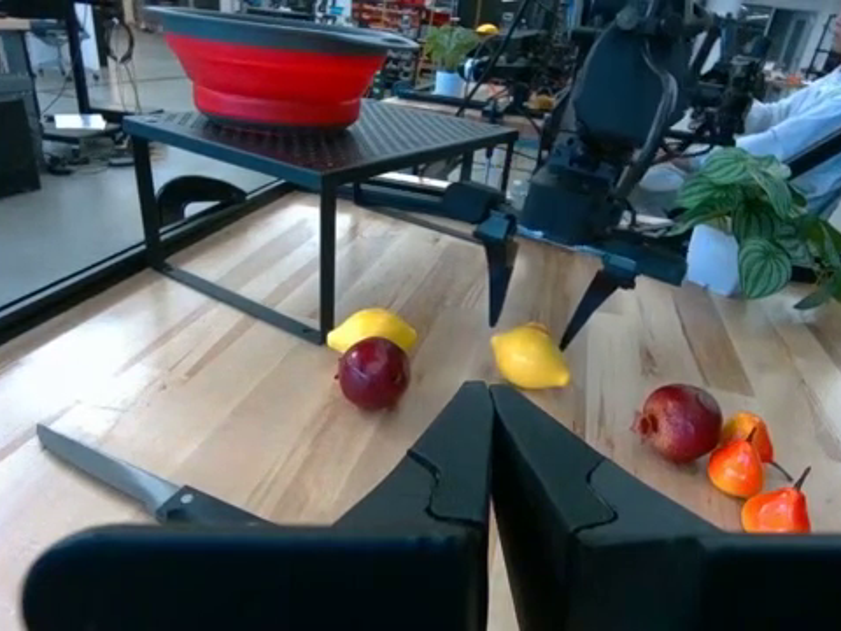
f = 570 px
> Give me the in-plane correction for aiming the gripper at the fruit at pixel (677, 423). Answer in cm.
right: 14.2 centimetres and down: 12.7 centimetres
> Determine if the yellow lemon at pixel (528, 356) is positioned left of the end effector. (Y/N)
N
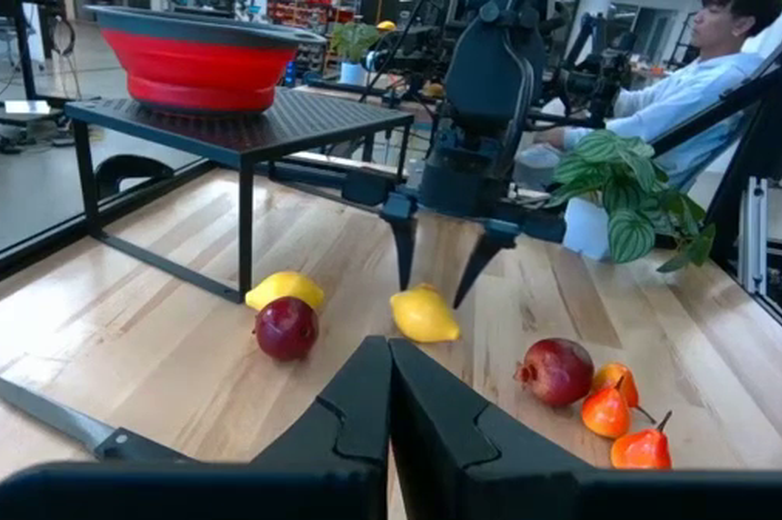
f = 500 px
> Give me the in-plane correction for aiming the gripper at the fruit at pixel (554, 372). Answer in cm.
right: 14.2 centimetres and down: 12.7 centimetres
> Determine if the yellow lemon at pixel (422, 315) is positioned left of the end effector. (Y/N)
N
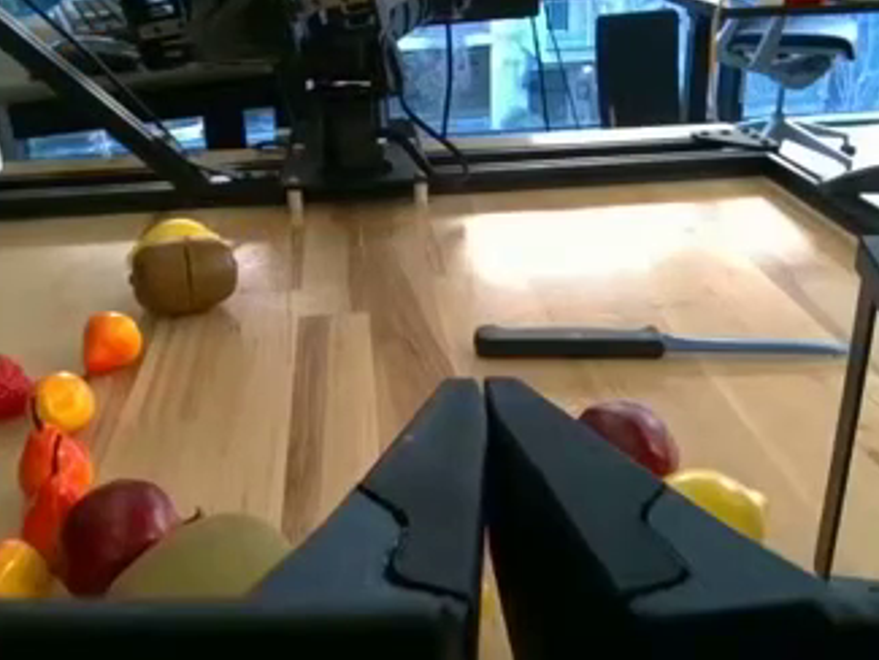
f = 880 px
> Give me the in-plane correction for aiming the gripper at the green-brown fruit at pixel (220, 553). Answer in cm.
left: 7.4 centimetres and down: 13.8 centimetres
